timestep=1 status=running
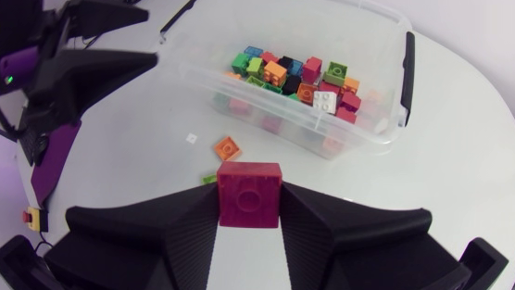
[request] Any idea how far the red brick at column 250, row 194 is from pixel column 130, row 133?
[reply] 0.403 metres
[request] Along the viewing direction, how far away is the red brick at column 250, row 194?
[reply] 0.097 metres
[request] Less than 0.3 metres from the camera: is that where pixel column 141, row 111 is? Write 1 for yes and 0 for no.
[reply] 0
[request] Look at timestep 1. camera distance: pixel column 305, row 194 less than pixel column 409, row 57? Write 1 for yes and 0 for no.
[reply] 1
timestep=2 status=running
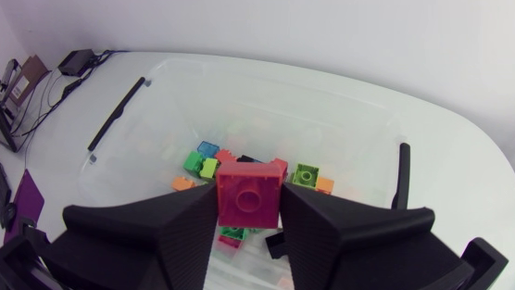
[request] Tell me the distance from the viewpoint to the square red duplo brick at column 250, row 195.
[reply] 0.098 metres
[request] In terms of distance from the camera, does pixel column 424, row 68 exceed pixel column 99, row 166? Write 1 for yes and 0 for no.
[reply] 1
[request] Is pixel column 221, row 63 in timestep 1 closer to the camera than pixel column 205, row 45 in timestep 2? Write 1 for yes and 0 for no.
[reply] 1
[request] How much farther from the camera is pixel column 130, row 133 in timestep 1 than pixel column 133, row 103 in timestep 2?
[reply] 0.193 metres
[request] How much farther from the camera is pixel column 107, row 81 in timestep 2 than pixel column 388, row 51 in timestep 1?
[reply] 0.300 metres
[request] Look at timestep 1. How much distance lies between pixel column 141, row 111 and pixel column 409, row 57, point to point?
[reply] 0.473 metres
